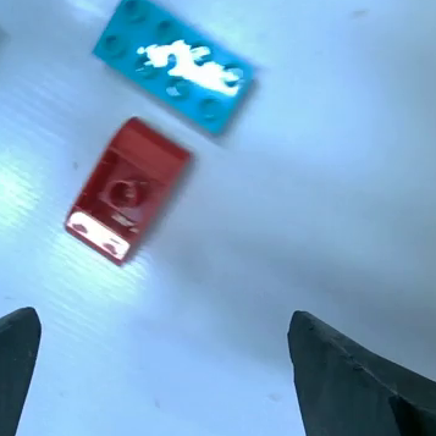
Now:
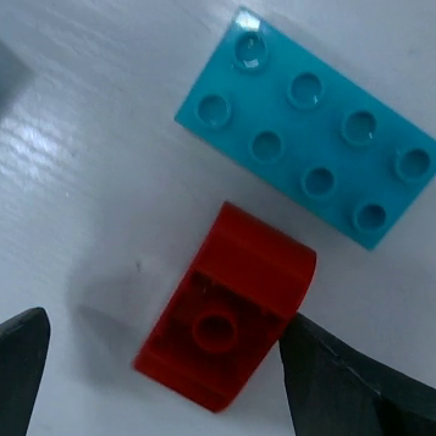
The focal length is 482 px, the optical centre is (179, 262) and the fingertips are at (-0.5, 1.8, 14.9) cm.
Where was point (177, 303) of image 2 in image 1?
[96, 172]
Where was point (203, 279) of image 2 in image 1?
[113, 155]
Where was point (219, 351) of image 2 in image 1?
[124, 207]
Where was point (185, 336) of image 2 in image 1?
[101, 197]
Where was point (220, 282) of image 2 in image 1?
[123, 157]
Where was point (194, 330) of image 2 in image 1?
[108, 193]
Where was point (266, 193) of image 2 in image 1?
[154, 108]
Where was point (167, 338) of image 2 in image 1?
[89, 199]
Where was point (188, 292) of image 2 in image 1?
[104, 164]
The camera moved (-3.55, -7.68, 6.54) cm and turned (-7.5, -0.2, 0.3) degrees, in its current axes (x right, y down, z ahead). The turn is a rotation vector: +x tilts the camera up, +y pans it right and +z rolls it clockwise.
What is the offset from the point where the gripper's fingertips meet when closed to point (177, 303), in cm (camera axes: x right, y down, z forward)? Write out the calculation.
In image 1: (96, 172)
Lens distortion: small
Corrected for the turn = (96, 172) rotated by (7.5, 0.2, -0.3) degrees = (94, 105)
Disparity in y = 105 - 303 = -198 px
Pixels from centre = 105 - 262 = -157 px
Depth = (focal length * move down - pixels from centre * move ahead) / disparity = (482 * (-7.68) - (-157) * 6.54) / (-198) = (-3701.76 - (-1026.78)) / (-198) = -2674.98 / (-198) = 13.5 cm
Right of the camera = (x - centre x) * depth / focal length = (177 - 179) * 13.5 / 482 = -0.1 cm
Down from the camera = (y - centre y) * depth / focal length = (303 - 262) * 13.5 / 482 = 1.1 cm
From the fingertips = (right, down, depth) - fingertips = (-0.1, 1.1, 13.5) - (-0.5, 1.8, 14.9) = (0.4, -0.7, -1.4) cm
Between the fingers? maybe
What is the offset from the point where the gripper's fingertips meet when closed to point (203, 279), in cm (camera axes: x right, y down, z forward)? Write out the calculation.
In image 1: (113, 155)
Lens distortion: small
Corrected for the turn = (113, 155) rotated by (7.5, 0.2, -0.3) degrees = (111, 87)
Disparity in y = 87 - 279 = -192 px
Pixels from centre = 87 - 262 = -175 px
Depth = (focal length * move down - pixels from centre * move ahead) / disparity = (482 * (-7.68) - (-175) * 6.54) / (-192) = (-3701.76 - (-1144.5)) / (-192) = -2557.26 / (-192) = 13.3 cm
Right of the camera = (x - centre x) * depth / focal length = (203 - 179) * 13.3 / 482 = 0.7 cm
Down from the camera = (y - centre y) * depth / focal length = (279 - 262) * 13.3 / 482 = 0.5 cm
From the fingertips = (right, down, depth) - fingertips = (0.7, 0.5, 13.3) - (-0.5, 1.8, 14.9) = (1.2, -1.3, -1.6) cm
Between the fingers? no
